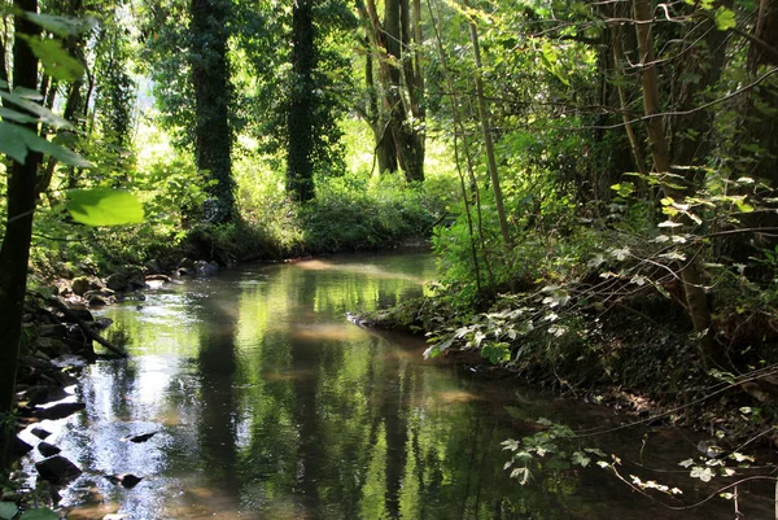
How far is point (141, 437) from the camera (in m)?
5.691
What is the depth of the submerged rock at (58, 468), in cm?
488.7
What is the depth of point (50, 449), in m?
5.283
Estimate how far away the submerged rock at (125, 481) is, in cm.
487.5
